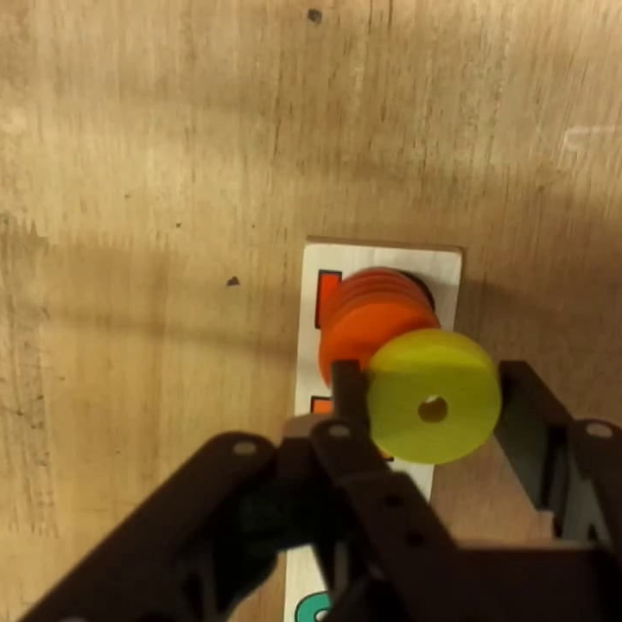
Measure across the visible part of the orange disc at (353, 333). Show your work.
True size ≈ 3.3 cm
Endpoints: (318, 353), (416, 299)
Size in pixels = sqrt((416 - 318)^2 + (353 - 299)^2) = 112 px
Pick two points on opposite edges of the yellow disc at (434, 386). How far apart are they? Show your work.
True size ≈ 3.6 cm
Endpoints: (434, 329), (434, 463)
Size in pixels = 463 - 329 = 134 px
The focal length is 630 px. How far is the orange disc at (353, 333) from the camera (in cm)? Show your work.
Depth = focal length * true size / size in pixels = 630 * 3.3 / 112 = 18.6 cm
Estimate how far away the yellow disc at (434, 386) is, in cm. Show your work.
Depth = focal length * true size / size in pixels = 630 * 3.6 / 134 = 16.9 cm
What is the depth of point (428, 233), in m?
0.221
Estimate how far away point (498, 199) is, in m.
0.216
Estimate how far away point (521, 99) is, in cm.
20.6
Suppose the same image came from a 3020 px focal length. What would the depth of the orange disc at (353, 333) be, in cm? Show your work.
Depth = focal length * true size / size in pixels = 3020 * 3.3 / 112 = 89.0 cm
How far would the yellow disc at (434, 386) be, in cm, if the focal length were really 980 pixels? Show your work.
Depth = focal length * true size / size in pixels = 980 * 3.6 / 134 = 26.3 cm
